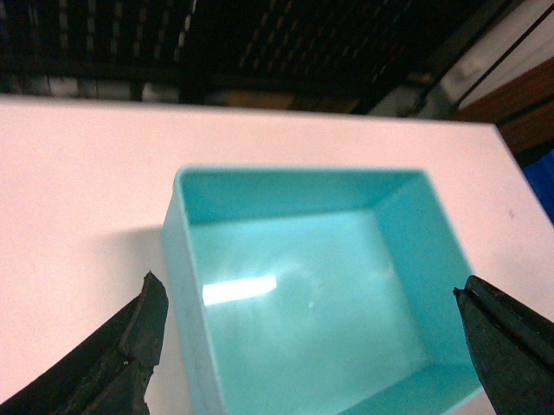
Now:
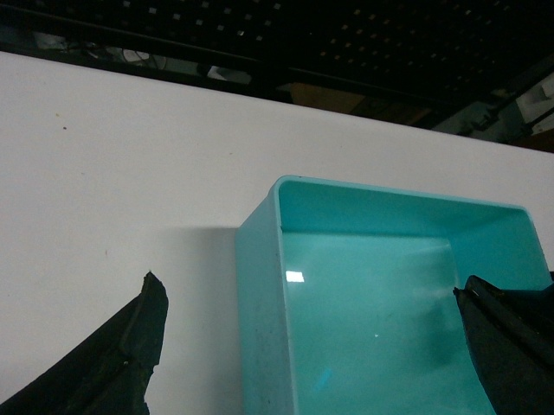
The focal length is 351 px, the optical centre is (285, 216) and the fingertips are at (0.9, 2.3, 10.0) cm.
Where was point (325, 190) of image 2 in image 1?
[228, 177]
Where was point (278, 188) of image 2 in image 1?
[178, 181]
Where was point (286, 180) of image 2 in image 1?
[185, 171]
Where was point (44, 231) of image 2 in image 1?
out of view
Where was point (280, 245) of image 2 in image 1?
[189, 239]
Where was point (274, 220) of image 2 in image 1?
[182, 214]
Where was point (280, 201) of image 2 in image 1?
[185, 194]
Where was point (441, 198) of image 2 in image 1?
[347, 172]
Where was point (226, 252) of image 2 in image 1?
[154, 249]
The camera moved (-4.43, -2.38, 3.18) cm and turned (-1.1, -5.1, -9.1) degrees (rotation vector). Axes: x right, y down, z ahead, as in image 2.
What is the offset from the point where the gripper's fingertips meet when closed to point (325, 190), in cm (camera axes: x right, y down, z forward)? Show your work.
Match in image 1: (228, 177)
Lens distortion: small
Without the rotation = (228, 177) rotated by (1.1, 5.1, 9.1) degrees = (267, 165)
Shift in x = 267 - 325 = -58 px
Pixels from centre = 267 - 285 = -18 px
Depth = (focal length * move right - pixels from centre * move ahead) / shift = (351 * (-4.43) - (-18) * 3.18) / (-58) = (-1554.93 - (-57.24)) / (-58) = -1497.69 / (-58) = 25.8 cm
Right of the camera = (x - centre x) * depth / focal length = (325 - 285) * 25.8 / 351 = 2.9 cm
Down from the camera = (y - centre y) * depth / focal length = (190 - 216) * 25.8 / 351 = -1.9 cm
Offset = (right, down, depth) - fingertips = (2.9, -1.9, 25.8) - (0.9, 2.3, 10.0) = (2.0, -4.2, 15.8) cm
If I closed now, would that point be between the fingertips? no
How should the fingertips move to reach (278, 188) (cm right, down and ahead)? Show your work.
Match in image 1: (178, 181)
Lens distortion: small
Without the rotation = (178, 181) rotated by (1.1, 5.1, 9.1) degrees = (218, 161)
Shift in x = 218 - 278 = -60 px
Pixels from centre = 218 - 285 = -67 px
Depth = (focal length * move right - pixels from centre * move ahead) / shift = (351 * (-4.43) - (-67) * 3.18) / (-60) = (-1554.93 - (-213.06)) / (-60) = -1341.87 / (-60) = 22.4 cm
Right of the camera = (x - centre x) * depth / focal length = (278 - 285) * 22.4 / 351 = -0.4 cm
Down from the camera = (y - centre y) * depth / focal length = (188 - 216) * 22.4 / 351 = -1.8 cm
Offset = (right, down, depth) - fingertips = (-0.4, -1.8, 22.4) - (0.9, 2.3, 10.0) = (-1.3, -4.1, 12.4) cm
If I closed now, would that point be between the fingertips? no
